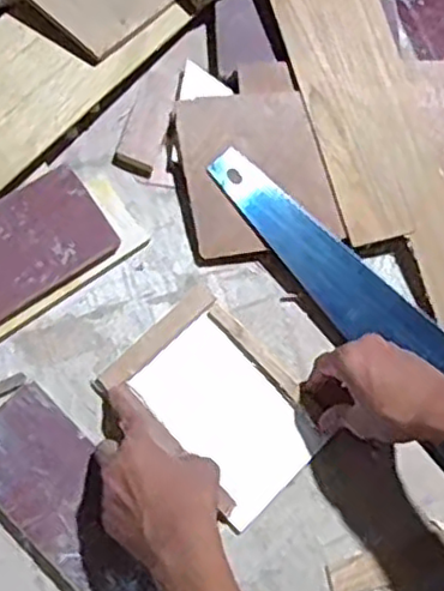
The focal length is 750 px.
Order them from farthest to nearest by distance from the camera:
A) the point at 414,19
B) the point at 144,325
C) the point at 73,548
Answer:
the point at 414,19, the point at 144,325, the point at 73,548

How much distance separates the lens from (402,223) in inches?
28.29

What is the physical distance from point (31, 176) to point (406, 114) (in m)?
0.368

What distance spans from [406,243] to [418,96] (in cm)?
14.9

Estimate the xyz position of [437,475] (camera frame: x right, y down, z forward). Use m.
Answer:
(0.202, 0.168, 0.702)

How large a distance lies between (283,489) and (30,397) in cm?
24.0

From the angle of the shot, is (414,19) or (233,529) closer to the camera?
(233,529)

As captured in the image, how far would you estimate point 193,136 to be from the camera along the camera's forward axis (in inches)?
28.00

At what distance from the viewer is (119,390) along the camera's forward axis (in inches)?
25.80

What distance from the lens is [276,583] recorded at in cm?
66.0

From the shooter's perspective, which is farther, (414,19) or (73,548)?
(414,19)

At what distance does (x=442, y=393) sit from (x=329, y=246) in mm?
201

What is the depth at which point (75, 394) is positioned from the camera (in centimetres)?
67.4

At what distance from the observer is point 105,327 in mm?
695

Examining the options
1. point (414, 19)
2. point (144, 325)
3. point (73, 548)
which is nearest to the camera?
point (73, 548)

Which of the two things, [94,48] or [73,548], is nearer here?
[73,548]

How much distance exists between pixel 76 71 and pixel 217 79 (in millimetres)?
139

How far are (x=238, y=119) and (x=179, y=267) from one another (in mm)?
155

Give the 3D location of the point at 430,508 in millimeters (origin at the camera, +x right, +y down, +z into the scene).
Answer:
(193, 197, 695)

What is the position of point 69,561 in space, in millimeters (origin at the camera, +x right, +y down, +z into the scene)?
(-127, 221, 632)

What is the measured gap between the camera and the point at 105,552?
0.637 meters

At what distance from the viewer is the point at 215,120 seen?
0.714 meters

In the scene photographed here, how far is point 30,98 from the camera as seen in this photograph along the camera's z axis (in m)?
0.698
